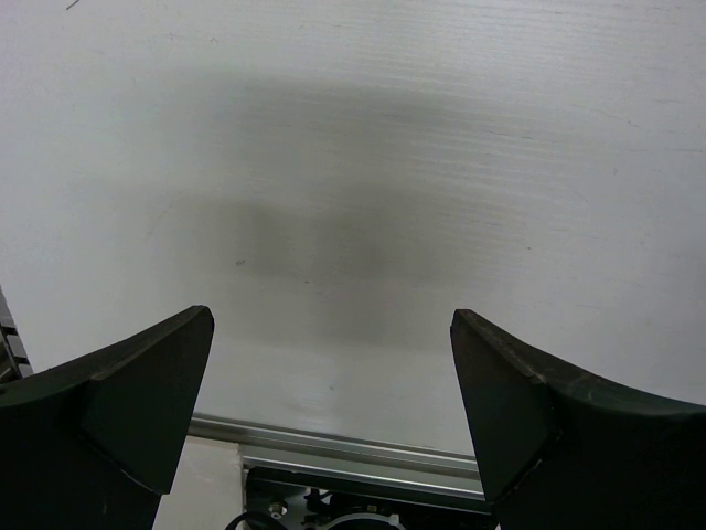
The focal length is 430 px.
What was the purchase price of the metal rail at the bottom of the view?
The photo does not show what the metal rail cost, so its price cannot be determined.
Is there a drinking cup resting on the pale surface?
No, there is not.
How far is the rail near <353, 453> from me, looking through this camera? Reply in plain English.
The depth is 0.321 metres.
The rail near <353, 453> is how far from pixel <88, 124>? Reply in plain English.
0.269 metres or so.
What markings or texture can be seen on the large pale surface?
The surface has faint, fine streaks and a few scattered small dark specks.
